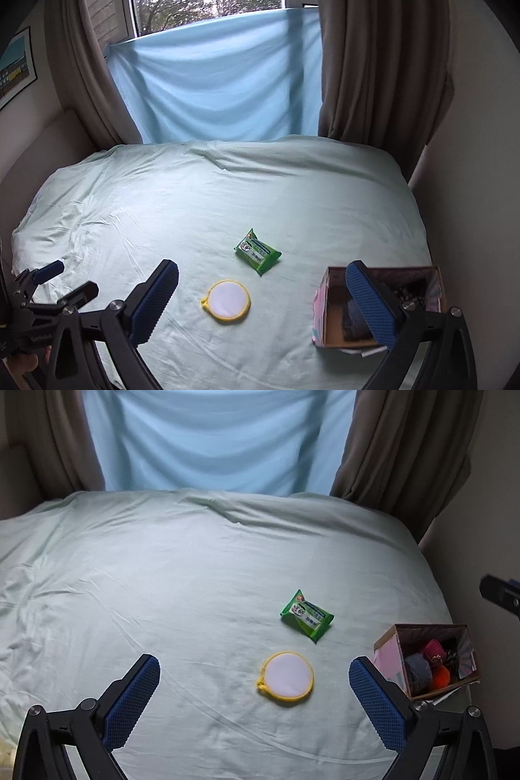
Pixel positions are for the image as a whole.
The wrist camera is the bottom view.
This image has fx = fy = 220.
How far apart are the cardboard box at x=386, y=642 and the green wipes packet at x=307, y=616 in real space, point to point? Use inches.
7.5 in.
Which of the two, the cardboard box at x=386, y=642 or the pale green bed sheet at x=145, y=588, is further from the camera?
The pale green bed sheet.
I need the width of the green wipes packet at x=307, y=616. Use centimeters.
6.5 cm.
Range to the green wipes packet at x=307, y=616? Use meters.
0.467 m.
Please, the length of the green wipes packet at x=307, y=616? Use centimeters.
10.4 cm.
